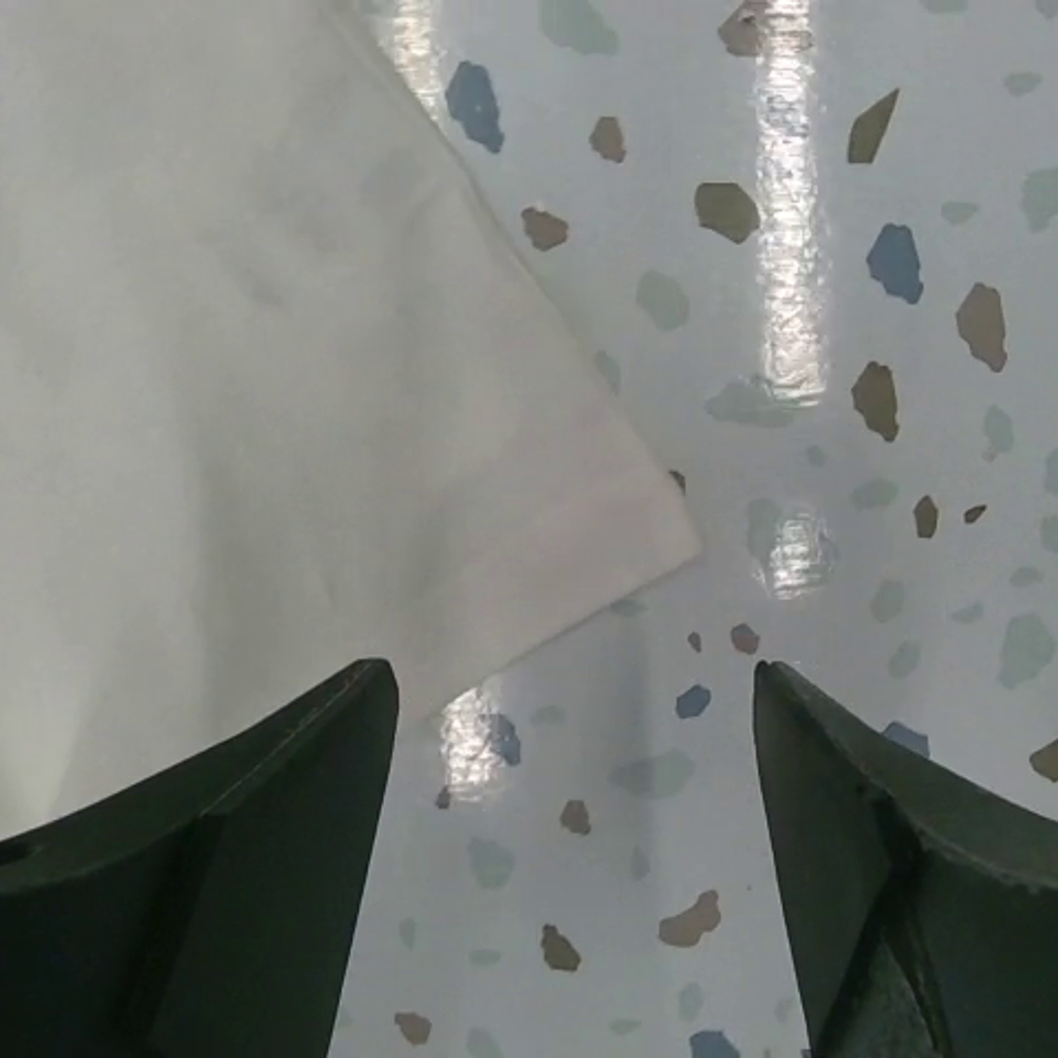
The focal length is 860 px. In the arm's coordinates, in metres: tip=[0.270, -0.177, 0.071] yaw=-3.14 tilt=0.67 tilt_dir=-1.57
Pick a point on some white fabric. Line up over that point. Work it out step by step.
White fabric: pixel (256, 424)
Going straight down, the gripper lands at: (582, 591)
Gap right in the image ≈ -0.076 m
Gap up in the image ≈ 0.040 m
Image right, in the arm's axes = (cos(yaw), sin(yaw)) = (cos(-3.14), sin(-3.14)) = (-1.000, -0.002)
Image up, in the arm's axes = (-sin(yaw), cos(yaw)) = (0.002, -1.000)
Move = gap right × image right + gap up × image up = -0.076 × (-1.000, -0.002) + 0.040 × (0.002, -1.000) = (0.076, -0.040) m
Goal = tip + move = (0.270, -0.177) + (0.076, -0.040) = (0.346, -0.217) m
Length of the move = √(0.076² + (-0.040)²) = 0.086 m
Lined up before the move (within 0.02 m)? 0.086 ≥ 0.02, so no
